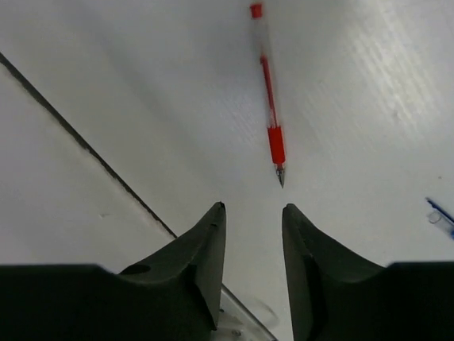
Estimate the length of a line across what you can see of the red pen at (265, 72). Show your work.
Actual size: about 13.9 cm
Edges: (256, 2), (282, 187)
Size in the image = sqrt((282 - 256)^2 + (187 - 2)^2) = 187 px
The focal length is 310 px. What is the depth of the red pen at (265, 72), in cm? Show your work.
Distance from the camera = focal length * actual size / size in the image = 310 * 13.9 / 187 = 23.0 cm
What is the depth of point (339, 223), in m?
0.272
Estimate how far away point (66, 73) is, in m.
0.246
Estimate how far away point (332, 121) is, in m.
0.228
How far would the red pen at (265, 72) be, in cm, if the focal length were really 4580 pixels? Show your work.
Distance from the camera = focal length * actual size / size in the image = 4580 * 13.9 / 187 = 340.4 cm
